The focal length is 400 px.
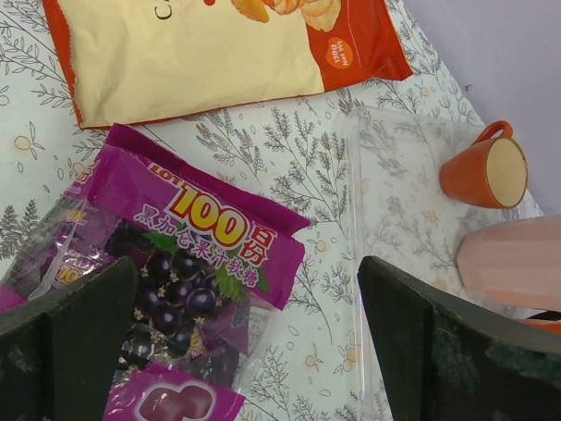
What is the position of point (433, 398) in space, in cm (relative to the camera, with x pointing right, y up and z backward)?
(3.5, -4.3, -9.4)

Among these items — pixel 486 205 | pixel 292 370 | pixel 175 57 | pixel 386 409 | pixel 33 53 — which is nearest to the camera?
pixel 33 53

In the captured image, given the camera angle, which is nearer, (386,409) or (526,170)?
(386,409)

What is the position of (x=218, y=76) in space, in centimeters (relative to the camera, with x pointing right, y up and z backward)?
(-4.3, 9.2, -27.4)

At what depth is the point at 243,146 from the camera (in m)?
0.299

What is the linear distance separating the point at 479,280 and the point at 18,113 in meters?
0.390

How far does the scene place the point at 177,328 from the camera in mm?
186

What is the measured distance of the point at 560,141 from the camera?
1.417 feet

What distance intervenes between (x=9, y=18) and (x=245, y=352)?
238mm

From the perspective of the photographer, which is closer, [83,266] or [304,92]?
[83,266]

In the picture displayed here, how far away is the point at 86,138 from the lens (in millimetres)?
241

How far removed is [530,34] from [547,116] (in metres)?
0.088

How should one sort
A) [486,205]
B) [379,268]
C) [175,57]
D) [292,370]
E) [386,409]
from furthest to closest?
[486,205] → [386,409] → [292,370] → [175,57] → [379,268]

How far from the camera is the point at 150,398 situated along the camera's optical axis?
0.177 meters

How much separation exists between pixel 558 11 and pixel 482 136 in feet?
0.369

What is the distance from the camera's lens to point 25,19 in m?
0.230

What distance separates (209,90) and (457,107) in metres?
0.287

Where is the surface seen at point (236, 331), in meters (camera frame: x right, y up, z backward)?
(-0.023, -0.063, -0.205)

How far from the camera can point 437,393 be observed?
3.61 inches

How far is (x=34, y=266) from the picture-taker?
169 millimetres

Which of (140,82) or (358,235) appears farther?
(358,235)

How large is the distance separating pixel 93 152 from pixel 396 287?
206 millimetres

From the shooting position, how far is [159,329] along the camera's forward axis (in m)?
0.181
